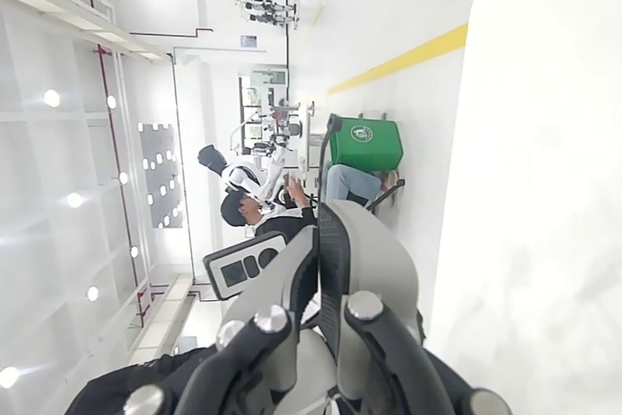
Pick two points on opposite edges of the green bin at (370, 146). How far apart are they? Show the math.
Actual size ≈ 49.4 cm
Edges: (329, 142), (401, 147)
Size in the image = √((401 − 329)² + (147 − 142)²) = 72 px
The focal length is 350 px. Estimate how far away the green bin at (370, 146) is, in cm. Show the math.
Distance from the camera = focal length × actual size ÷ size in the image = 350 × 49.4 ÷ 72 = 240.1 cm
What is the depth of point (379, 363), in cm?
7.8
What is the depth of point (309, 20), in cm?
588.6
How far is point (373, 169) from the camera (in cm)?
238.1
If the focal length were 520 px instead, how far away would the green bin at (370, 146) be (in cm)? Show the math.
Distance from the camera = focal length × actual size ÷ size in the image = 520 × 49.4 ÷ 72 = 356.8 cm
